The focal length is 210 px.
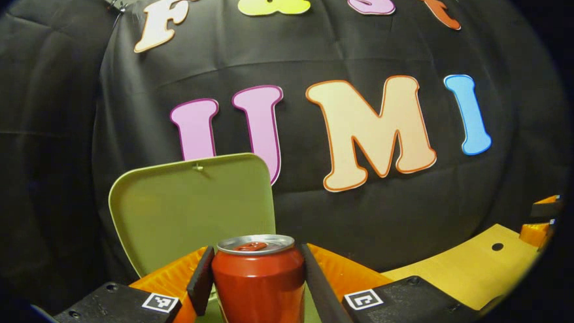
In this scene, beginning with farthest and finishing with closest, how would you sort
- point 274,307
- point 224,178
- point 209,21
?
point 209,21 > point 224,178 > point 274,307

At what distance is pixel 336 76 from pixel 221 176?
42.6 centimetres

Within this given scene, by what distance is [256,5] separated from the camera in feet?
1.51

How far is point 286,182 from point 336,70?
0.35 m

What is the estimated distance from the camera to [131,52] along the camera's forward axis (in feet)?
1.42

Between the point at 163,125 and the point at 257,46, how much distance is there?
351mm

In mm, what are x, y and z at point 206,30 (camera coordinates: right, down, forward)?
(-219, -433, 454)

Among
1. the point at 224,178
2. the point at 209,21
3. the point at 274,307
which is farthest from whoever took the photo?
the point at 209,21

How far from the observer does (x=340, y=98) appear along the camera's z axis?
48.5cm

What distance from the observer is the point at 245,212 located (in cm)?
24.4

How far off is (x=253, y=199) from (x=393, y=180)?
40.6 centimetres

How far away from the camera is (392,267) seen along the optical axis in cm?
51.1

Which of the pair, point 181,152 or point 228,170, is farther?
point 181,152

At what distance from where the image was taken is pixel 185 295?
0.07 m

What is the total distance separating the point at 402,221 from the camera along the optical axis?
1.645 feet

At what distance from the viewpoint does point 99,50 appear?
37.3cm

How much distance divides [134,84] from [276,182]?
0.52 metres

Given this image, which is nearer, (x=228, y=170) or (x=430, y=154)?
(x=228, y=170)

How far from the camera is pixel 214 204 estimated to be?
0.21m

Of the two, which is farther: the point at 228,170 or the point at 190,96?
the point at 190,96

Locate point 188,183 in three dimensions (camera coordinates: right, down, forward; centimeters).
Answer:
(-10.0, 2.7, 19.4)

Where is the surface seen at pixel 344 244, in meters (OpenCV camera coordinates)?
(0.161, 0.256, 0.509)

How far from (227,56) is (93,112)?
477mm
